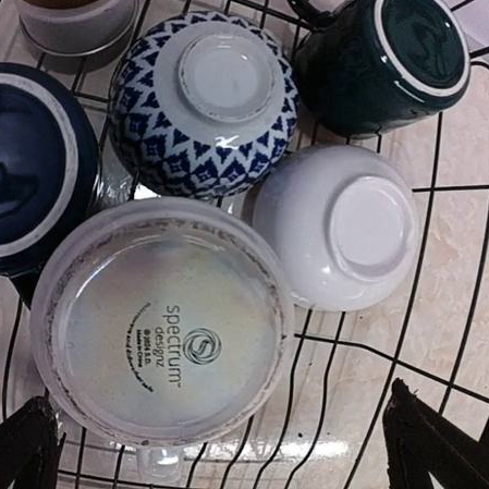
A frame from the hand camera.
Input: Does the dark mug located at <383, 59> appear somewhere other than left of the photo's centre?
Output: Yes.
Input: Approaching the blue-and-white patterned cup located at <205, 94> to sweep it over to the dark mug: come at it from the left or right, in camera terms?
Output: Left.
Input: If the white bowl located at <335, 211> were pushed a little toward the right edge of the frame, would it get farther from the centre?
Output: Yes.
Input: Is the white bowl located at <335, 211>'s pixel x-coordinate less than half the image width?
Output: No.
